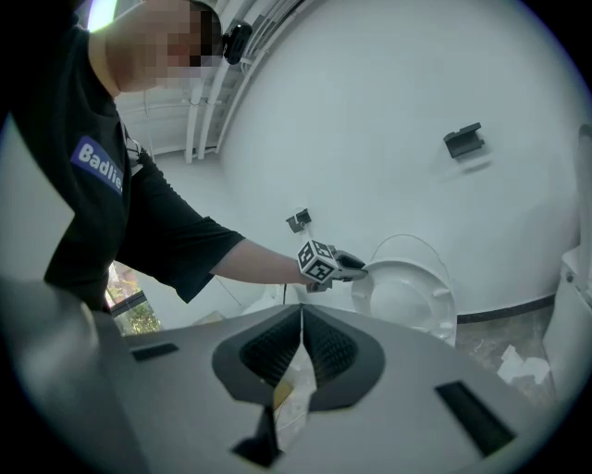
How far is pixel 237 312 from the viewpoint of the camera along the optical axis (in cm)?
149.3

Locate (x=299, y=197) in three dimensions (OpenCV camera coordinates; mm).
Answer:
(5, -292, 1051)

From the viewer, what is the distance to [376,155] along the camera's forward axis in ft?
2.010

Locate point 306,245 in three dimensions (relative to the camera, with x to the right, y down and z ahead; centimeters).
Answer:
(2.0, 2.5, 34.1)

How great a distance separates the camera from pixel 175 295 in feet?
3.824

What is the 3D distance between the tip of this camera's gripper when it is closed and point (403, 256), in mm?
523

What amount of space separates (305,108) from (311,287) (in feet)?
3.463

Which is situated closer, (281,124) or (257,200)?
(281,124)

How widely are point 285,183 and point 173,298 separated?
5.503ft

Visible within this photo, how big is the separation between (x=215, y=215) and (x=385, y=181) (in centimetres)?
182.4

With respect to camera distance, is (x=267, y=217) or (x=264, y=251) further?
(x=267, y=217)

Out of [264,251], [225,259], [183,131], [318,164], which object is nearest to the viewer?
[225,259]

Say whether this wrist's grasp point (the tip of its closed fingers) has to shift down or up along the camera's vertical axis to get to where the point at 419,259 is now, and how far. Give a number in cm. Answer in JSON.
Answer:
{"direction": "down", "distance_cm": 3.3}

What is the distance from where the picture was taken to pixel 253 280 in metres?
0.350

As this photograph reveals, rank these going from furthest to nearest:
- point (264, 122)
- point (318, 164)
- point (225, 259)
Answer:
point (264, 122)
point (318, 164)
point (225, 259)

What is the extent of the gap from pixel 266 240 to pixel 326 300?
0.906 metres

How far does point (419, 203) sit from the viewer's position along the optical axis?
0.556 m

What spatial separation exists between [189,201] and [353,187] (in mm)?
1862

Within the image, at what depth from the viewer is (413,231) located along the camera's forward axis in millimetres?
617

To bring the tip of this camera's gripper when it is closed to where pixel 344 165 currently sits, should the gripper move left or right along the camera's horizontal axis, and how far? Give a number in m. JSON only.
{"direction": "right", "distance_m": 0.275}

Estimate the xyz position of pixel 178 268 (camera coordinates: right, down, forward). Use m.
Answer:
(-0.278, 0.075, 0.260)

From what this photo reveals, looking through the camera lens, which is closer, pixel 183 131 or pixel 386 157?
pixel 386 157

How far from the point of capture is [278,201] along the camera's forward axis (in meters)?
1.216

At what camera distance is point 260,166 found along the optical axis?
1224 millimetres

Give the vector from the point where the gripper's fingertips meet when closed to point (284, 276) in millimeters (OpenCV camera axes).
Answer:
(-31, 55, 254)

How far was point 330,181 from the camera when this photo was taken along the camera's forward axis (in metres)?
0.841

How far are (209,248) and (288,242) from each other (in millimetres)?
1029
